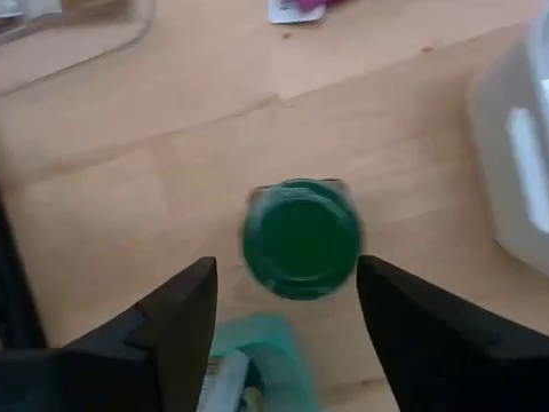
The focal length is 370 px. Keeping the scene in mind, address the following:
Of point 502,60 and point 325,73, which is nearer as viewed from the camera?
point 502,60

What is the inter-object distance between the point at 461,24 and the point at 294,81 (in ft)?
0.34

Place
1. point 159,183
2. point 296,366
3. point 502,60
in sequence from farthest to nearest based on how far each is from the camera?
point 159,183 > point 296,366 > point 502,60

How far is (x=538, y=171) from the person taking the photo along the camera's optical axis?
0.18 metres

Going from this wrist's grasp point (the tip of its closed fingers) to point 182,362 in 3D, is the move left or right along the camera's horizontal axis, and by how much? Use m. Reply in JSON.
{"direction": "left", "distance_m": 0.020}

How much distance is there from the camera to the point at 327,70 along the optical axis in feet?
0.78

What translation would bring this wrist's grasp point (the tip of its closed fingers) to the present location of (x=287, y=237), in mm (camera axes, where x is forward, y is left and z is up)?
(27, -2, 9)

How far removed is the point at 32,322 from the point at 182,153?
0.16m

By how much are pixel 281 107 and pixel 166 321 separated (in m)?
0.20

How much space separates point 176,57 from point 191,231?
0.381 ft

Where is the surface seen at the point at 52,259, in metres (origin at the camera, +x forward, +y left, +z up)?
(0.255, 0.161, -0.038)

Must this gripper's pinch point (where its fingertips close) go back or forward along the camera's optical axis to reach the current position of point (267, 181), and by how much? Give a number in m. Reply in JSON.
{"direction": "forward", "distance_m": 0.134}

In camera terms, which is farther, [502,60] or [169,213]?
[169,213]

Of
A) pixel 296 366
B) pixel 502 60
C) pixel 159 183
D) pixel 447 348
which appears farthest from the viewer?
pixel 159 183

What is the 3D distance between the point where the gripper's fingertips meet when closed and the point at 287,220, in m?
0.03

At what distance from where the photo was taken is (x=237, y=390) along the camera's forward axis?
18.9cm

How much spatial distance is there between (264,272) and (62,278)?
192 mm

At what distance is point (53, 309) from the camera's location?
258mm

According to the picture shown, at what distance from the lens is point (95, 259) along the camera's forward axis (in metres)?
0.25

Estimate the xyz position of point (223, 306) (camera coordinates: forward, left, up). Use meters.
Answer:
(0.250, 0.035, -0.068)

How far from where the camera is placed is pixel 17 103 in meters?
0.25

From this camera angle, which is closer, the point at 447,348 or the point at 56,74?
the point at 447,348

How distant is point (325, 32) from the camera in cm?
23.6

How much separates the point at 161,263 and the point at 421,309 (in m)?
0.21

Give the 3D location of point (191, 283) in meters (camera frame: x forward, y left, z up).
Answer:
(0.082, 0.019, -0.017)

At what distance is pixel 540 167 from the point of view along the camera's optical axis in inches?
7.15

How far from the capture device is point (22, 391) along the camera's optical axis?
34 mm
